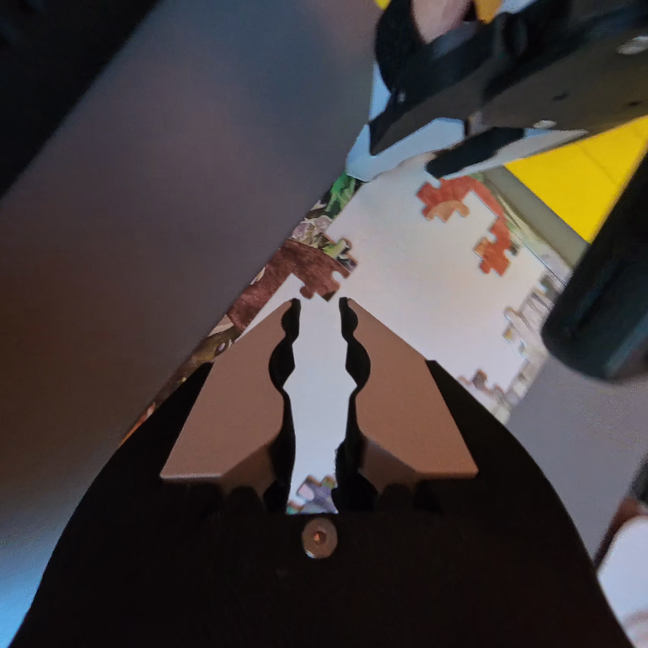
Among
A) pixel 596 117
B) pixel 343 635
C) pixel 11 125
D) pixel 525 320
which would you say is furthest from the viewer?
pixel 525 320

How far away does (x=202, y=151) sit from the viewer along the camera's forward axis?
0.189 meters

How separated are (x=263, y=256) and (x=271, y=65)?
12.3cm

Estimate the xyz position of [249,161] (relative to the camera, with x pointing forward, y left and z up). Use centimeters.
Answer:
(19.5, 4.8, 10.4)

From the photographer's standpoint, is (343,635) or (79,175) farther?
(79,175)

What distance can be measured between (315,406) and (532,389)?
0.177 meters

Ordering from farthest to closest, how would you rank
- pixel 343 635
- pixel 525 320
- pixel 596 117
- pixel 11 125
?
pixel 525 320 > pixel 11 125 > pixel 596 117 > pixel 343 635

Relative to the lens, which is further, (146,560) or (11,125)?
(11,125)

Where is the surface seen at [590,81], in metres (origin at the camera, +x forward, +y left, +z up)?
(0.084, -0.073, 0.067)

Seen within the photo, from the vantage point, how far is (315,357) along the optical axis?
205 millimetres

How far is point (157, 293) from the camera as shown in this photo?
0.607ft

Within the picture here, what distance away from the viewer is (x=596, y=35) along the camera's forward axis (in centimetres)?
6.7

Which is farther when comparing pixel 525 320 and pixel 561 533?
pixel 525 320

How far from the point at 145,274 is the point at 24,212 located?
0.069 meters

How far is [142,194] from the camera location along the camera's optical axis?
183 mm

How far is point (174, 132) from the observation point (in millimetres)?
186

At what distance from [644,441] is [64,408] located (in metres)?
0.449

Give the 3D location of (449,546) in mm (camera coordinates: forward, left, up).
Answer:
(48, -20, -36)

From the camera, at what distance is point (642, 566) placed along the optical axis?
26.3cm

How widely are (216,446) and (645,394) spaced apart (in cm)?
36.7

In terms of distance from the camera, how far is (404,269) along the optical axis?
21.7cm

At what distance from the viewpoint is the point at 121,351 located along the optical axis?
181 millimetres

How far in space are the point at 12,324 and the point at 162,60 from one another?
0.583 feet
